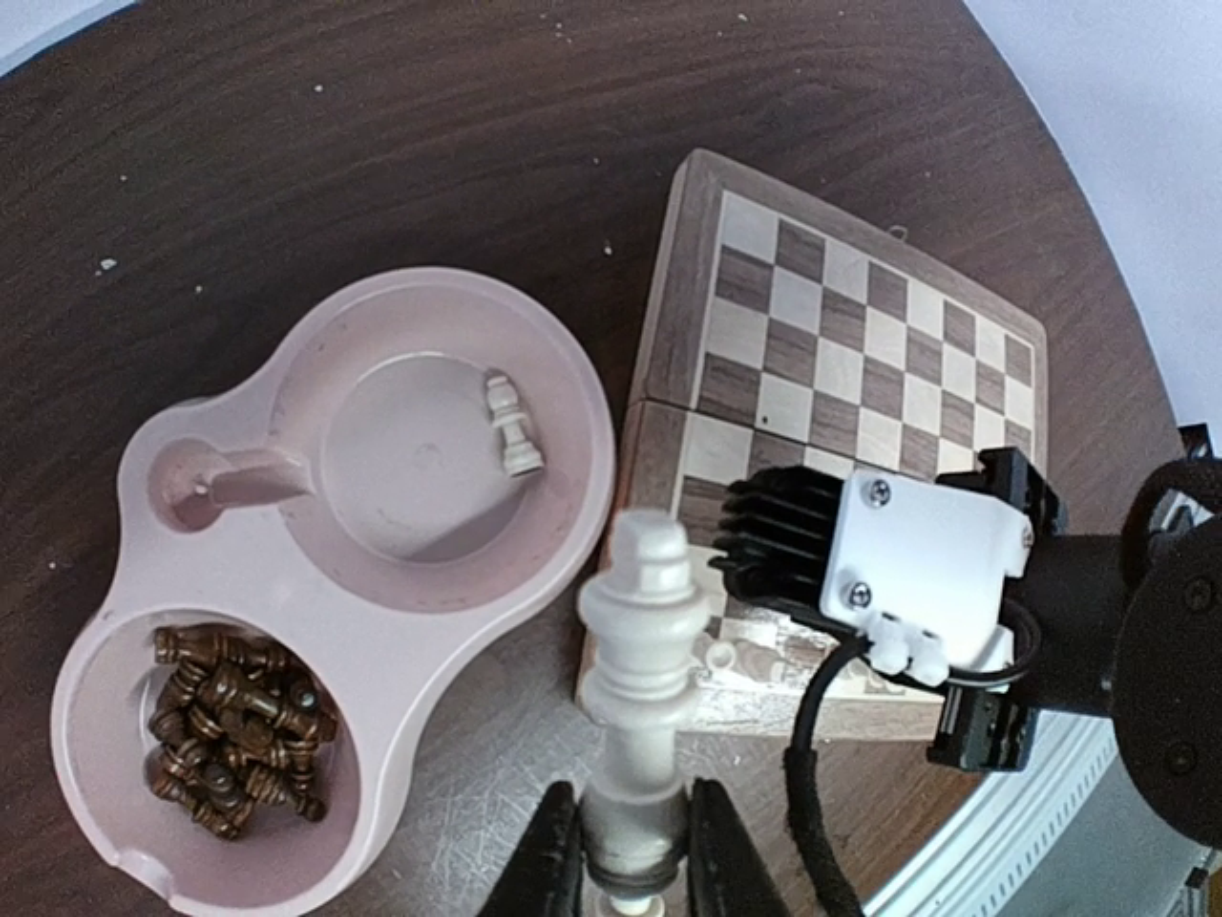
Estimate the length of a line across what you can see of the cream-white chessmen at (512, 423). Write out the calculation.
Actual size ≈ 4.3 cm
Edges: (499, 375), (526, 472)
Size in the image = √((526 - 499)² + (472 - 375)²) = 101 px
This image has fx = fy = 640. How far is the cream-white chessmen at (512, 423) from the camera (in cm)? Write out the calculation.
Distance = focal length × actual size / size in the image = 640 × 4.3 / 101 = 27.2 cm
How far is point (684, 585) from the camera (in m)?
0.080
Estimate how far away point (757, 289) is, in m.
0.307
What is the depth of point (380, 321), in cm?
23.7
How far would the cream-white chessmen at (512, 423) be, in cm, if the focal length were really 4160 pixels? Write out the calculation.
Distance = focal length × actual size / size in the image = 4160 × 4.3 / 101 = 177.1 cm
